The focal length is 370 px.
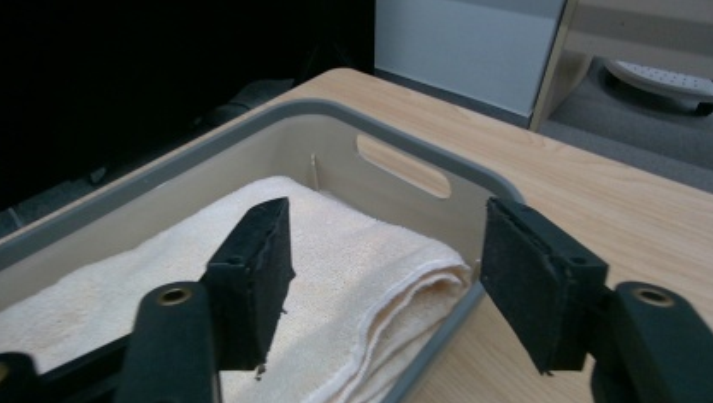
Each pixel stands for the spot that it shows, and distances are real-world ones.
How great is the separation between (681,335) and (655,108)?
71.16 inches

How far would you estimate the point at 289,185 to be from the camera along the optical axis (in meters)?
0.248

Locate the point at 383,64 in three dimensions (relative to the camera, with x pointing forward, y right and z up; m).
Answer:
(1.518, 0.112, 0.564)

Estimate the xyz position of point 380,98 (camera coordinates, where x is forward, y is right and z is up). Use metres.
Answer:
(0.451, 0.029, 0.126)

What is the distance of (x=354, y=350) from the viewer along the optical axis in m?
0.141

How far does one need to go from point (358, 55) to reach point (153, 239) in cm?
125.2

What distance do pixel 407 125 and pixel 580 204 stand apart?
0.603 feet

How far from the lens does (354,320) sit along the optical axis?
0.500ft

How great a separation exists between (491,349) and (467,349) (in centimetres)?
1.4

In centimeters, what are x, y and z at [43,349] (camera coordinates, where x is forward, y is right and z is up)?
(17.6, -14.9, -7.1)

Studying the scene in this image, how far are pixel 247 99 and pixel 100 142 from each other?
0.412 metres

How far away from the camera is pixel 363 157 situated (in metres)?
0.277

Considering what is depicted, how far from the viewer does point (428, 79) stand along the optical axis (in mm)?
1453

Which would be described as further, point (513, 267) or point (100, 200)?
point (100, 200)

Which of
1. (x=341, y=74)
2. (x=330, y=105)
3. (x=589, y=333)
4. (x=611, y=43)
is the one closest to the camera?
(x=589, y=333)

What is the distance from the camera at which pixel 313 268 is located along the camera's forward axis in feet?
0.623

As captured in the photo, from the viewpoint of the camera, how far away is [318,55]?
49.95 inches

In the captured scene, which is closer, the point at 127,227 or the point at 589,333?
the point at 589,333

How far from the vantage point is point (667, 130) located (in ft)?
4.341

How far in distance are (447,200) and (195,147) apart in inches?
6.42

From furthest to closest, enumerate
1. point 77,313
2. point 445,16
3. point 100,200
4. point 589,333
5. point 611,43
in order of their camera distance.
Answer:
point 445,16 > point 611,43 > point 100,200 > point 77,313 > point 589,333

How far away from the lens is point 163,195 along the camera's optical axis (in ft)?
0.764

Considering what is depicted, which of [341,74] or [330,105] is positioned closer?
[330,105]
